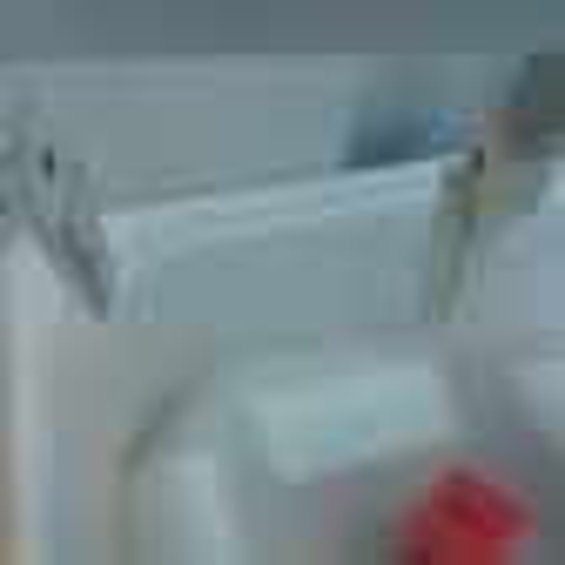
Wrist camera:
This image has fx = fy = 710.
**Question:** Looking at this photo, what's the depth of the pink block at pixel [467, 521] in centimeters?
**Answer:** around 27.2 centimetres

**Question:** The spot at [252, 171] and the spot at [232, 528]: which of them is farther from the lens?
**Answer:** the spot at [252, 171]

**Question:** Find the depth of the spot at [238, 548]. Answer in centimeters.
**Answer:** around 29.8 centimetres

